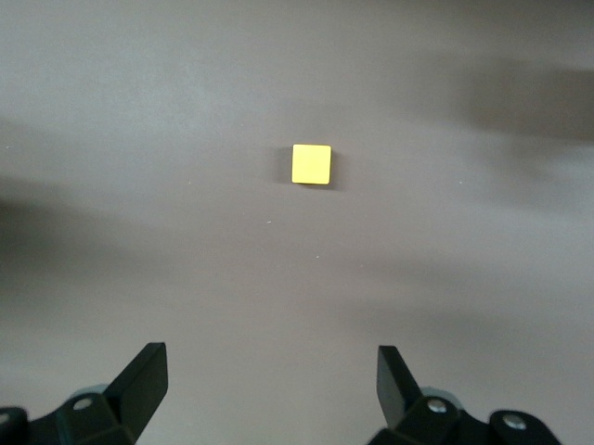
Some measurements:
Input: how far apart point column 492, row 247 and point column 362, row 375
1) 18.1 in 2) 11.0 in
Output: 2)
Input: What is the Euclidean distance between point column 122, row 58 and point column 159, row 29?
1) 1.4 in 2) 2.6 in 3) 0.4 in 4) 0.7 in
Output: 2)
Input: Seen from the camera, which is farther off, point column 146, row 289 or point column 72, row 412?
1) point column 146, row 289 2) point column 72, row 412
Output: 1)
Input: For this image, is point column 122, row 58 less than 10 in away from the camera?
1) No 2) Yes
Output: 1)
